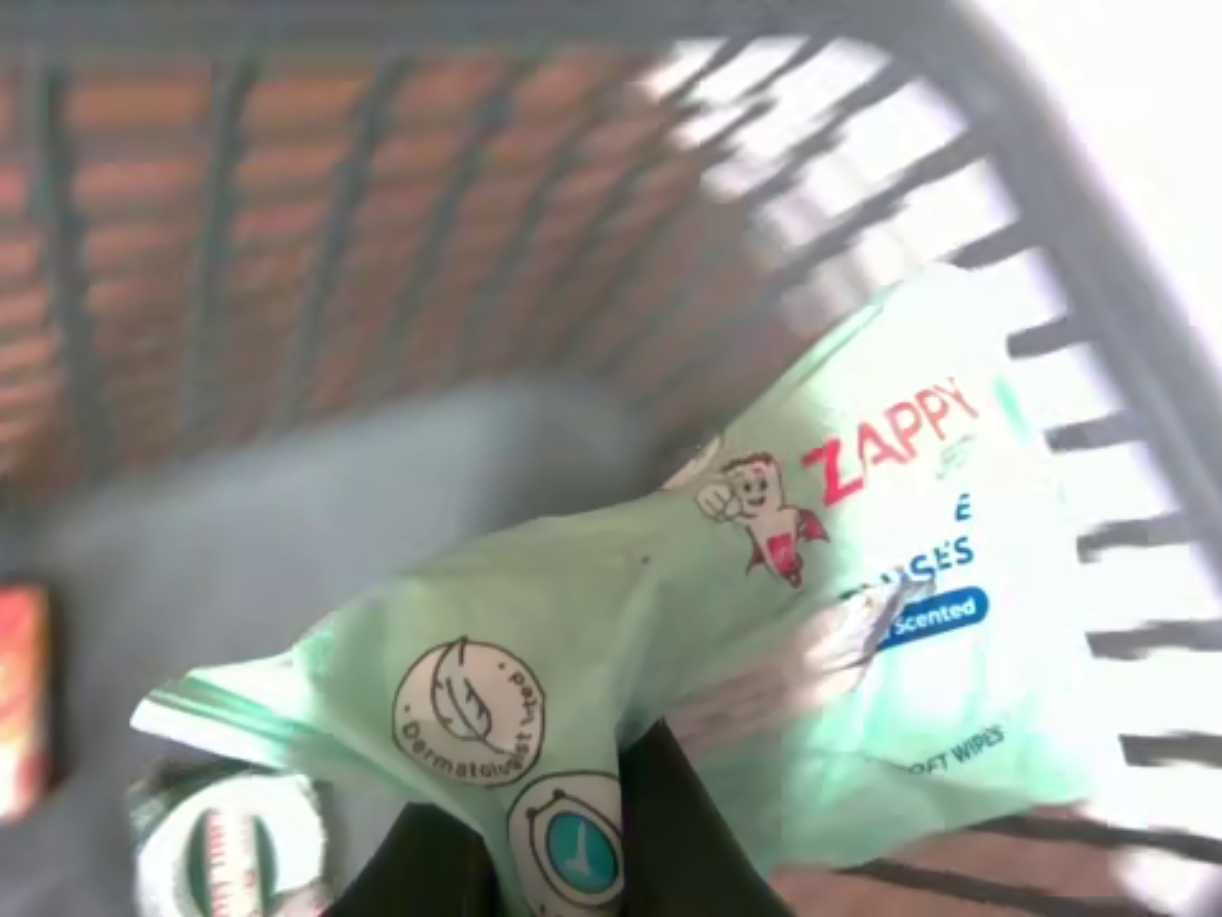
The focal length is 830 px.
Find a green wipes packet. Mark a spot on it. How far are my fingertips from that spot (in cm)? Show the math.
Where the fingertips would meet: at (534, 753), depth ≈ 9.5 cm
Green wipes packet: at (222, 816), depth ≈ 29.2 cm
Forward = object depth - fingertip depth = 29.2 - 9.5 = 19.7 cm
Right of the fingertips ≈ -11.3 cm
Down from the fingertips ≈ 9.3 cm
Straight-line distance = √(forward² + right² + down²) = √(19.7² + (-11.3)² + 9.3²) = 24.5 cm
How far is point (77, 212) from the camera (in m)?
0.192
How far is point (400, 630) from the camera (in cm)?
7.4
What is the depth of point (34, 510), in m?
0.315
